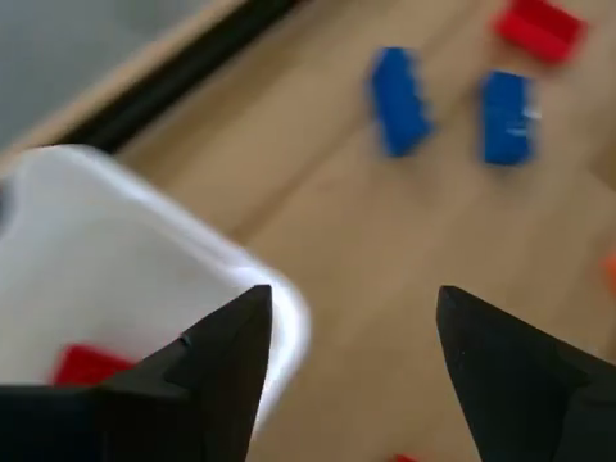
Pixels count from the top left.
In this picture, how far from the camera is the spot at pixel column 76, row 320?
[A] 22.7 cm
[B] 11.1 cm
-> A
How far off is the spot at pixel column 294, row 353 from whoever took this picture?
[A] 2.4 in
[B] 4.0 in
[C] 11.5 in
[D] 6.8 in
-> D
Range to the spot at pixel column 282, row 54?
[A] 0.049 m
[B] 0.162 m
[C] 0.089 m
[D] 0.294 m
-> D
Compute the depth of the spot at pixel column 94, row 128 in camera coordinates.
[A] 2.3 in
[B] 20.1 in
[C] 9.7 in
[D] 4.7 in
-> C
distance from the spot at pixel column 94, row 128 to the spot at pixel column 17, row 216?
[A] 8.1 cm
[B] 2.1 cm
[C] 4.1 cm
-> A
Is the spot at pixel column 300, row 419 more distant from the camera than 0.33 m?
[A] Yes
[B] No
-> B
